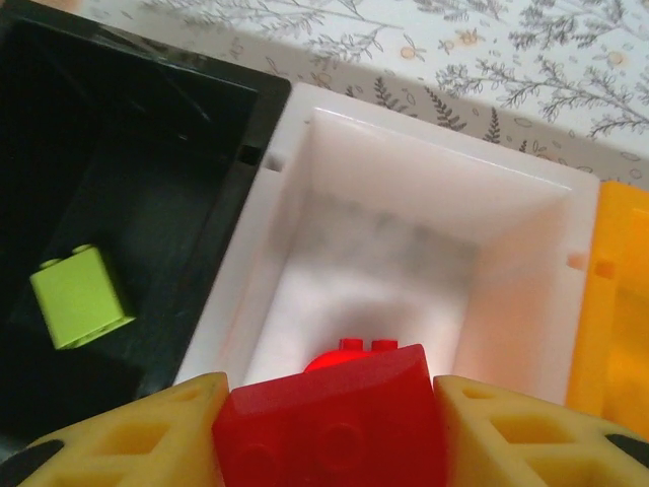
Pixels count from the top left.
In the depth comparison of the white bin located at (340, 162) and the block located at (335, 401), the closer one is the block.
Measured from the camera, the point at (268, 209) is 0.14 metres away.
Measured from the camera, the point at (608, 144) is 0.24 metres away.
The point at (194, 466) has a depth from the camera of 0.07 metres.
From where the picture was taken, the point at (431, 317) is about 0.21 metres away.
